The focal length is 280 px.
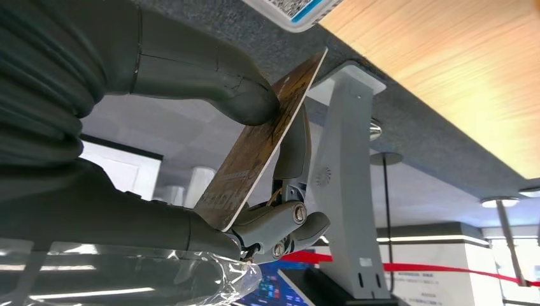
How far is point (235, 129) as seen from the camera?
204.7 centimetres

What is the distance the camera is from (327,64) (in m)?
1.345

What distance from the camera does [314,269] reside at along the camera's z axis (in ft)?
3.758

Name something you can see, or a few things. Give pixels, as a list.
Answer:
- brown card (264,144)
